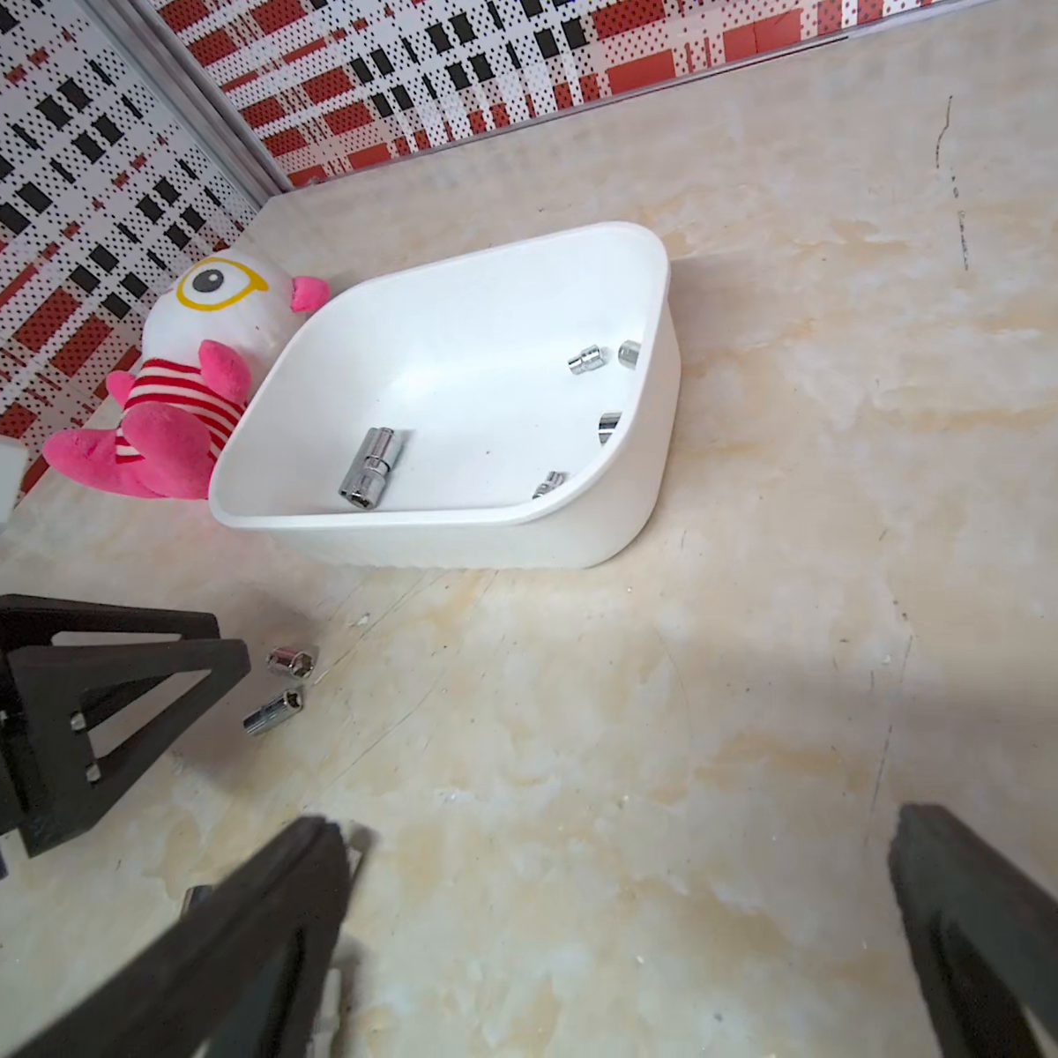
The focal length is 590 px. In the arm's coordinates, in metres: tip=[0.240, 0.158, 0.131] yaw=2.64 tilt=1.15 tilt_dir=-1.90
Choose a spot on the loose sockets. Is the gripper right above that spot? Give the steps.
Loose sockets: at (288, 662)
Going straight down, the gripper lands at: (757, 935)
Offset right in the image ≈ -0.225 m
Offset up in the image ≈ 0.114 m
Image right, in the arm's axes = (cos(yaw), sin(yaw)) = (cos(2.64), sin(2.64)) = (-0.877, 0.481)
Image up, in the arm's axes = (-sin(yaw), cos(yaw)) = (-0.481, -0.877)
Move = offset right * image right + offset up * image up = -0.225 * (-0.877, 0.481) + 0.114 * (-0.481, -0.877) = (0.142, -0.208) m
Goal = tip + move = (0.240, 0.158) + (0.142, -0.208) = (0.382, -0.050) m
Distance to move = sqrt(0.142^2 + (-0.208)^2) = 0.252 m
Lined up (within 0.02 m)? 0.252 >= 0.02, so no
